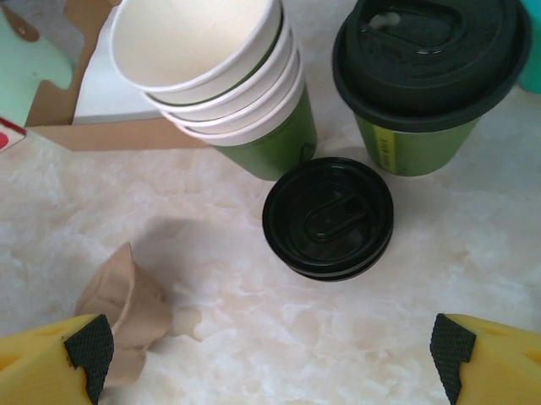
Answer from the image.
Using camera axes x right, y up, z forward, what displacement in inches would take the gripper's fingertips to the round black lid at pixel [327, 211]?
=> [1.6, 1.2, 6.0]
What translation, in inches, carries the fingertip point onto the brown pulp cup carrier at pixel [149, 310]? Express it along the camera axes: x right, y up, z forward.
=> [-3.4, -1.5, 5.6]
